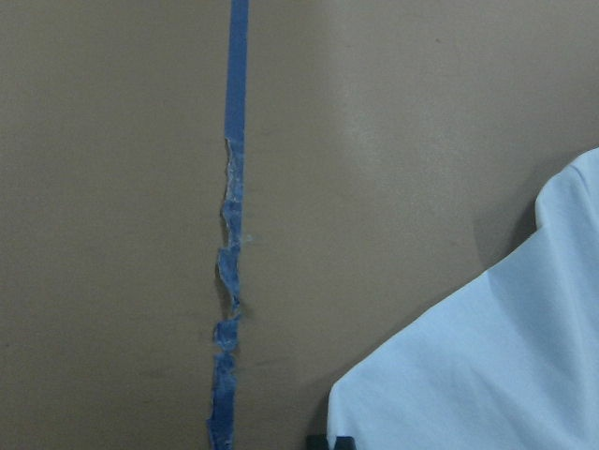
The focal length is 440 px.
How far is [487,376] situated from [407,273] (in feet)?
0.178

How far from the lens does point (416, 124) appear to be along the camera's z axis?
0.780 ft

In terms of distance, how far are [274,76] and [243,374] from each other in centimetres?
15.4

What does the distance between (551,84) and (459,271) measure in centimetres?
14.9

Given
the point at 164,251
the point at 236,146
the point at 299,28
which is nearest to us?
the point at 164,251

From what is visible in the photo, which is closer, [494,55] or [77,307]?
[77,307]

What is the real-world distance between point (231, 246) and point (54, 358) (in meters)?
0.080

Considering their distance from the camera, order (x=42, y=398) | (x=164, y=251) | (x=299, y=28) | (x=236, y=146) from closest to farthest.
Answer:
1. (x=42, y=398)
2. (x=164, y=251)
3. (x=236, y=146)
4. (x=299, y=28)

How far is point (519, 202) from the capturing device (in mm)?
227

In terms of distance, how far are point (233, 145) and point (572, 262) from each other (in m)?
0.177

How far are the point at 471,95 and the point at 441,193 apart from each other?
0.073 meters

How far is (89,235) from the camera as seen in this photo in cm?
18.5

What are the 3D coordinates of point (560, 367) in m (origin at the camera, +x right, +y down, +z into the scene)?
(0.115, 0.062, 0.191)

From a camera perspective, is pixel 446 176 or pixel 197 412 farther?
pixel 446 176

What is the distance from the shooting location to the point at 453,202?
8.68 inches

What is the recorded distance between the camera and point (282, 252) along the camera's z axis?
195mm

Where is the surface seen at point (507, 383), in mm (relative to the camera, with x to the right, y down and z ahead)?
(89, 67, 185)

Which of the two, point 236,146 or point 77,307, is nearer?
point 77,307

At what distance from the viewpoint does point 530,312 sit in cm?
20.0

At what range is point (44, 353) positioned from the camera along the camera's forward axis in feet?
0.538

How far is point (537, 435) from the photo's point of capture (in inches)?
7.01

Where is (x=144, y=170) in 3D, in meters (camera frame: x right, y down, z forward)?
(-0.072, -0.027, 0.202)

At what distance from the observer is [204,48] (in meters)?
0.237
